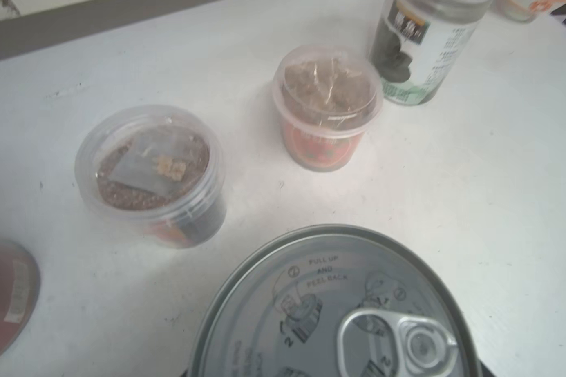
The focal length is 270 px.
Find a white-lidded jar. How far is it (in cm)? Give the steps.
Location: (151, 156)
Endpoints: (133, 228), (183, 110)
Size in the image = √((183 − 133)² + (228 − 110)²) = 128 px
Actual size ≈ 6.9 cm
Depth = focal length × actual size ÷ size in the image = 270 × 6.9 ÷ 128 = 14.6 cm
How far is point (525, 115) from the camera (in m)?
0.312
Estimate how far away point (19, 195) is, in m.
0.187
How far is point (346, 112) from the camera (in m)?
0.187
